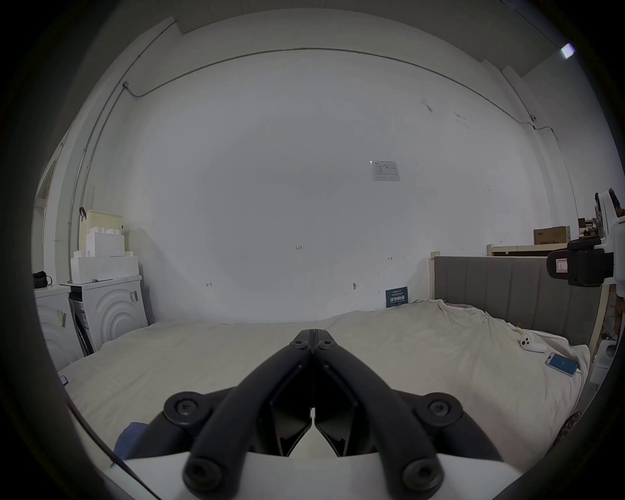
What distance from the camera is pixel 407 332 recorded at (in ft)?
2.36

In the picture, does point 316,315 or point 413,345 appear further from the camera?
point 316,315

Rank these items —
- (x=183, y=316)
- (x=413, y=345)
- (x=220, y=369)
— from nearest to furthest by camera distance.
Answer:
1. (x=220, y=369)
2. (x=413, y=345)
3. (x=183, y=316)

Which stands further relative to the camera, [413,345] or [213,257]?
[213,257]

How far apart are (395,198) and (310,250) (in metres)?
0.71

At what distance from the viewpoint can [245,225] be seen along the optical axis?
114.7 centimetres

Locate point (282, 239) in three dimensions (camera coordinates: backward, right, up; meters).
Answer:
(-1.158, -0.193, 0.072)

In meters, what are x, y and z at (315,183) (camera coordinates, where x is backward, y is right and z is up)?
(-1.176, 0.014, 0.446)

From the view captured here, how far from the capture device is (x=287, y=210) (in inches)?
45.82

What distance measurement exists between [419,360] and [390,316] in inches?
18.38

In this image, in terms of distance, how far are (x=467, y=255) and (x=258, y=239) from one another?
66.25 inches

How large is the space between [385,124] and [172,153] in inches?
71.07

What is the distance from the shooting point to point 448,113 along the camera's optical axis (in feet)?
4.10

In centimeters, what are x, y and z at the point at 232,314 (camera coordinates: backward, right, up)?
(-112.4, -54.5, -42.9)

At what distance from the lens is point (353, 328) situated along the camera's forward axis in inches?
34.51

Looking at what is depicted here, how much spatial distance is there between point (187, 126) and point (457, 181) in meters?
2.44

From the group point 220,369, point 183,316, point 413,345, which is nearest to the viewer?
point 220,369

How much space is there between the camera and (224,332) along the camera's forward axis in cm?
91.8

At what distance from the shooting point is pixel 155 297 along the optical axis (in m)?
1.09

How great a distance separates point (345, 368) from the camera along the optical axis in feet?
0.23

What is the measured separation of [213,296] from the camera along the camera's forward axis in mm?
1121

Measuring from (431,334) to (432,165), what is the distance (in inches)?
51.93

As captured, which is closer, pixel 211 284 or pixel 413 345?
pixel 413 345
